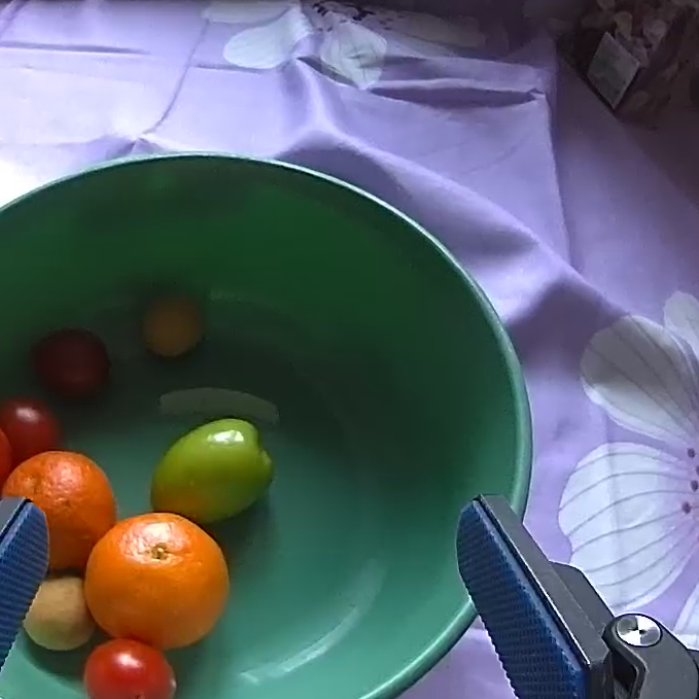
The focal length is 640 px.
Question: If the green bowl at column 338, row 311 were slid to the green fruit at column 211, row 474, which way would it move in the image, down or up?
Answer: down

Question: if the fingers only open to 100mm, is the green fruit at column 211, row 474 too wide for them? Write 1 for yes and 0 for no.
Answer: 0

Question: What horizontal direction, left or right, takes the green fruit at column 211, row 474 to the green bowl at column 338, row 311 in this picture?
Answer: right

